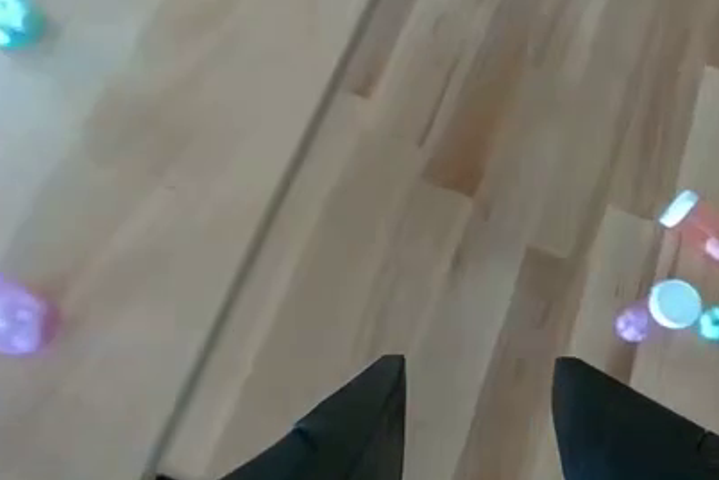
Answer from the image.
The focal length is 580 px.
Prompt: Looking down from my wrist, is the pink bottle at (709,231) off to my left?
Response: Nope.

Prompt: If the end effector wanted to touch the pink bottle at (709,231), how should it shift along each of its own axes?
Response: Right 17.8 cm, then down 4.7 cm, then forward 29.3 cm.

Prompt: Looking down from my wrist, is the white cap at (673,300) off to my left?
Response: Nope.

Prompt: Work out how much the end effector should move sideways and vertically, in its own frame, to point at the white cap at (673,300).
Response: Right 12.0 cm, then down 6.1 cm.

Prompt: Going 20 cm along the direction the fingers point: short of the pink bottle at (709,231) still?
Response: Yep.

